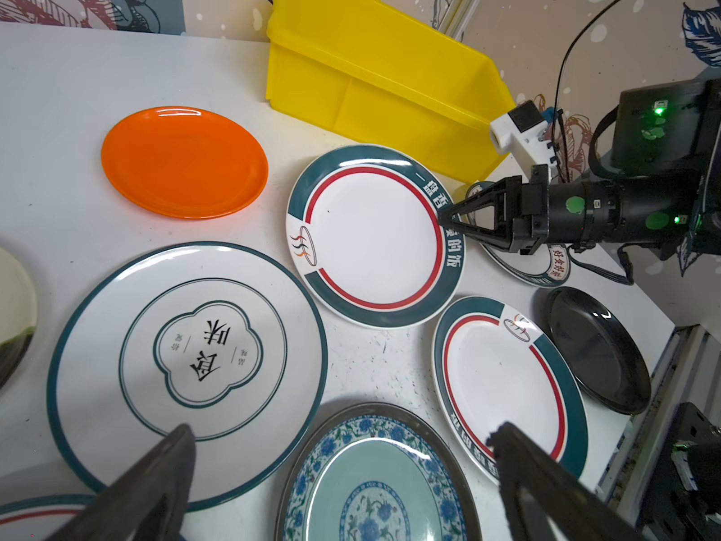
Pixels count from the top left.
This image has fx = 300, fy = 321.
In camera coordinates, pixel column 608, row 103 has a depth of 54.9 centimeters.
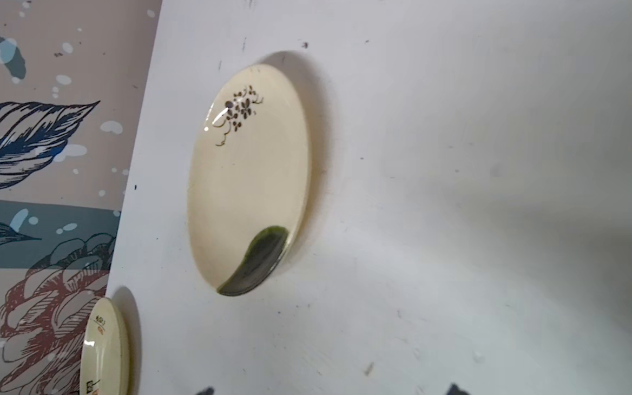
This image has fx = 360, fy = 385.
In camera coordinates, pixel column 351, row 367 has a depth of 18.8 centimeters.
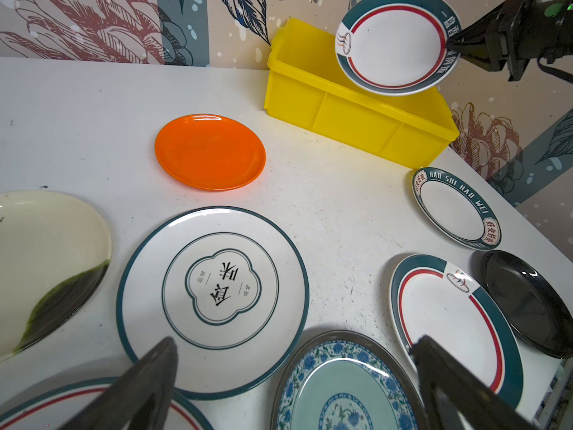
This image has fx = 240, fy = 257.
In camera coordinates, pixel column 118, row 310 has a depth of 21.2 centimeters.
